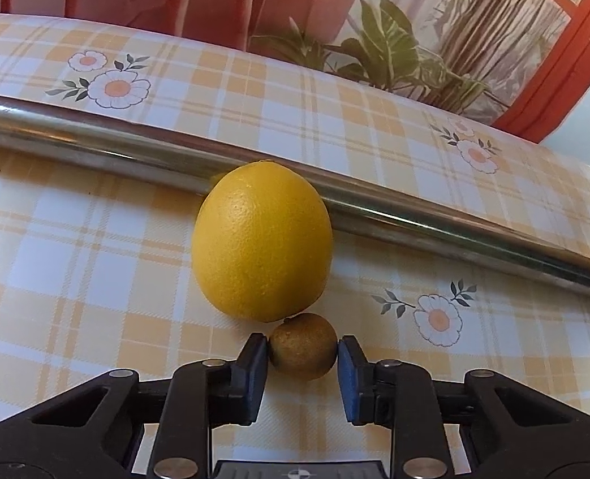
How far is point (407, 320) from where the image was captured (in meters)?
0.202

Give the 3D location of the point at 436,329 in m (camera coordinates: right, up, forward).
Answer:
(0.072, -0.046, 0.204)

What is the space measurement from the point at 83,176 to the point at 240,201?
0.090 meters

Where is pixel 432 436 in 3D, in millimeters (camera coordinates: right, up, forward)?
(25, -36, 70)

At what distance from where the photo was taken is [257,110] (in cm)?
25.6

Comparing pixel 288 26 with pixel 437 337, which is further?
pixel 288 26

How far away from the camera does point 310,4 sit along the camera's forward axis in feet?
1.703

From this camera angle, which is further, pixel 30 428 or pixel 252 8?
pixel 252 8

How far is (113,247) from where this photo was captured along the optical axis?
17.3 centimetres

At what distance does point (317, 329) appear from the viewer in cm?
15.0

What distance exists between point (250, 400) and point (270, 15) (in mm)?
557

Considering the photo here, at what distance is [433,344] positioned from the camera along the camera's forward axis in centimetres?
19.9

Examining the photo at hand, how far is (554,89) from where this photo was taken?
545mm

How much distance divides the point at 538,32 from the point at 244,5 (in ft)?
1.374

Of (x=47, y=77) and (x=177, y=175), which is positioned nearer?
(x=177, y=175)

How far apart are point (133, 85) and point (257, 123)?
0.266ft

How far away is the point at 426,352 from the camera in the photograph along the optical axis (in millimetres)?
195

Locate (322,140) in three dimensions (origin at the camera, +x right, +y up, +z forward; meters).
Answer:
(0.017, 0.062, 0.259)

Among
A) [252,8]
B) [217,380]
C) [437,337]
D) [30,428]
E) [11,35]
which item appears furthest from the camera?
[252,8]

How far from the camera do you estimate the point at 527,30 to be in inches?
18.97

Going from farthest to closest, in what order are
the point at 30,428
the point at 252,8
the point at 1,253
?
the point at 252,8, the point at 1,253, the point at 30,428

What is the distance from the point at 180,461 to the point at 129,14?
0.627 metres

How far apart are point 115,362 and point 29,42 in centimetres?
23.6
